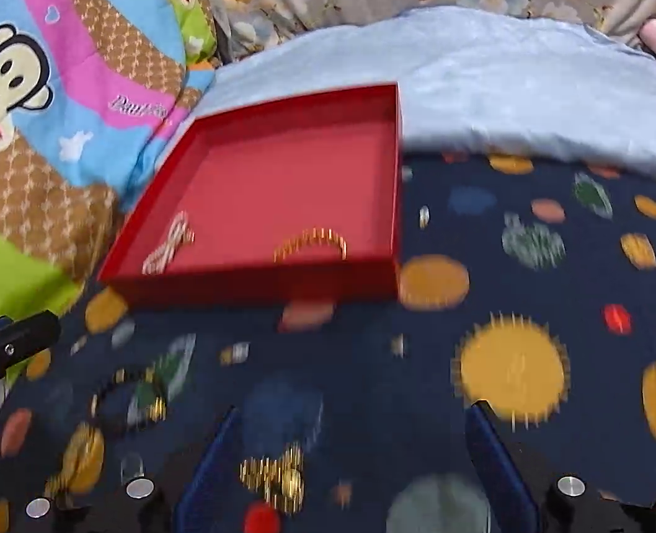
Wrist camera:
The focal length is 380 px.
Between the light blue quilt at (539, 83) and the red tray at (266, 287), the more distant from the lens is the light blue quilt.
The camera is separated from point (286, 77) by 68 cm.
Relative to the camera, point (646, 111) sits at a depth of 39 cm.
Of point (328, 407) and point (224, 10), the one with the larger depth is point (224, 10).
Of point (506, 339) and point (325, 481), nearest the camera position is point (325, 481).
